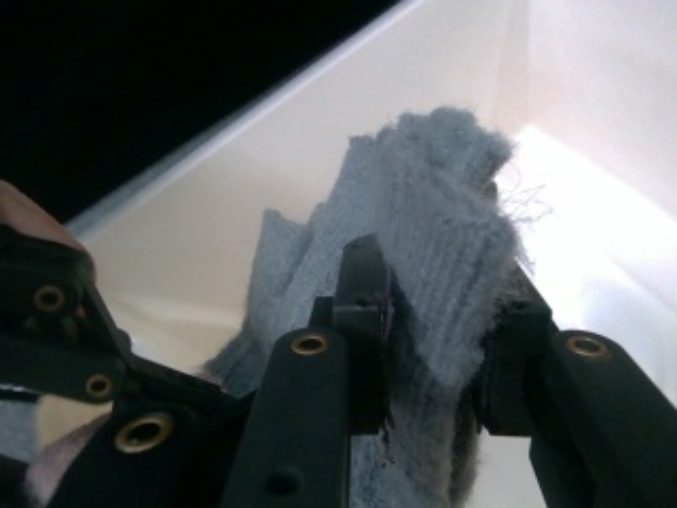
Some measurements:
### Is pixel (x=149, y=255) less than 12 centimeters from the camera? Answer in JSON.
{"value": false}

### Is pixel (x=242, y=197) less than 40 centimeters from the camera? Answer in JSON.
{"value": true}

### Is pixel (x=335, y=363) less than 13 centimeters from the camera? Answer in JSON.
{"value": true}

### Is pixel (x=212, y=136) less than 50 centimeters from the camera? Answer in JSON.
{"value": true}

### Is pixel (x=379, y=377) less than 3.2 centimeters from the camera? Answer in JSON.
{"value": false}

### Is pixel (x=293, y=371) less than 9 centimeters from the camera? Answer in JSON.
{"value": true}

